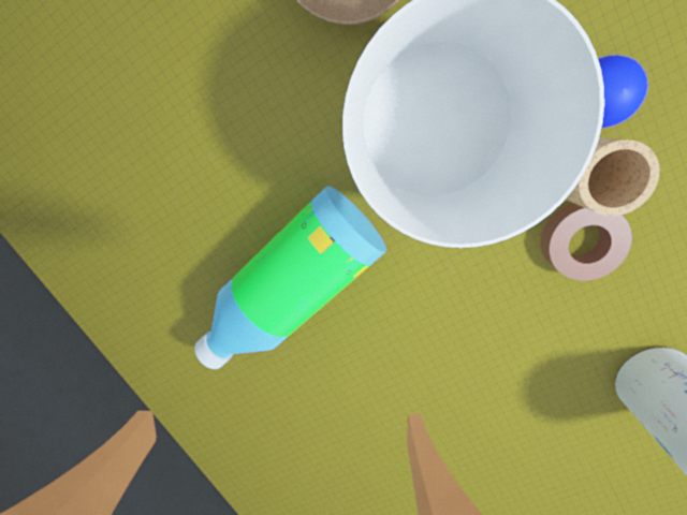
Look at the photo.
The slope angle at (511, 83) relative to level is 86°.
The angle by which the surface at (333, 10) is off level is 46°.
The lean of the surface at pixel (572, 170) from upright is 2°.
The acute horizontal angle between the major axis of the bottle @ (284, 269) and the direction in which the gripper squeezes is 44°.
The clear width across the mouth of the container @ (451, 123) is 12 centimetres.
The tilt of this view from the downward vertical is 19°.
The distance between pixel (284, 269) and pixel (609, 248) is 25 centimetres.
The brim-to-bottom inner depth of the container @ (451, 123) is 12 centimetres.
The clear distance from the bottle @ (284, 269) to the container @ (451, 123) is 3 centimetres.
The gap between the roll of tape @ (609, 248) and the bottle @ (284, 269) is 13 centimetres.
